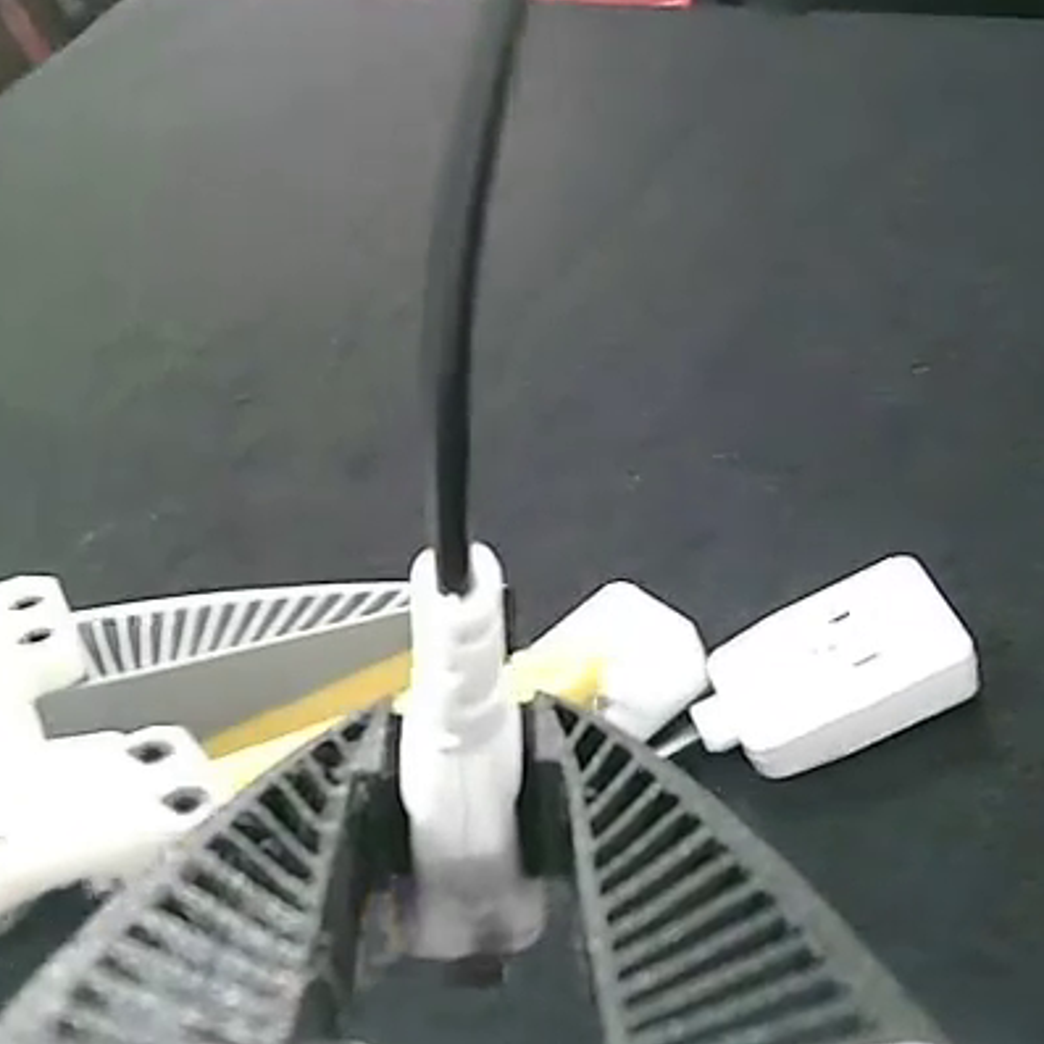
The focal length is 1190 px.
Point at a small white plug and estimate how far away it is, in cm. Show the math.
Location: (866, 656)
Edge pixels: (702, 736), (956, 615)
Size in the image = sqrt((956 - 702)^2 + (736 - 615)^2) = 281 px
Actual size: about 5.8 cm
Distance from the camera = focal length * actual size / size in the image = 1190 * 5.8 / 281 = 24.6 cm
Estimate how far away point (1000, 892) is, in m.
0.228
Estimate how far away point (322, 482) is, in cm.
36.9
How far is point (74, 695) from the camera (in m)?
0.154
